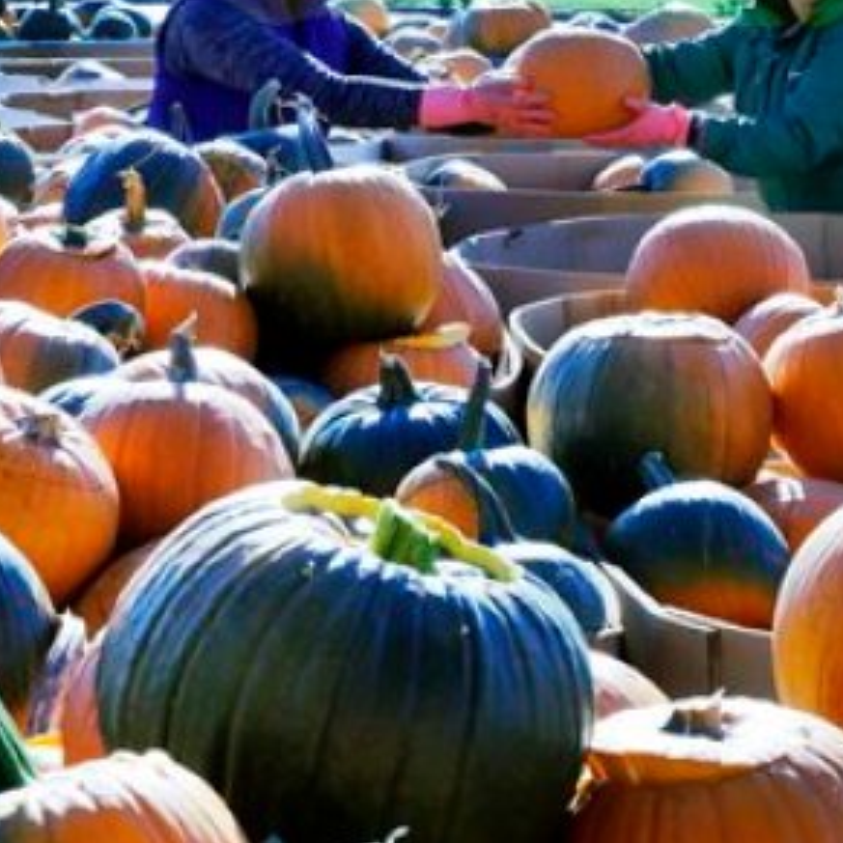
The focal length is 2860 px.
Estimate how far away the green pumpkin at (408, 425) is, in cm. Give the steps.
Endpoints: (298, 464), (490, 386)
Physical size ≈ 29.0 cm
Size in the image = √((490 - 298)² + (464 - 386)²) = 207 px
Depth = focal length · physical size / size in the image = 2860 · 29.0 / 207 = 400.7 cm
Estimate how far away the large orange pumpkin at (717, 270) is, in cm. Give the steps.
Endpoints: (631, 256), (812, 284)
Physical size ≈ 34.7 cm
Size in the image = √((812 - 631)² + (284 - 256)²) = 183 px
Depth = focal length · physical size / size in the image = 2860 · 34.7 / 183 = 542.3 cm
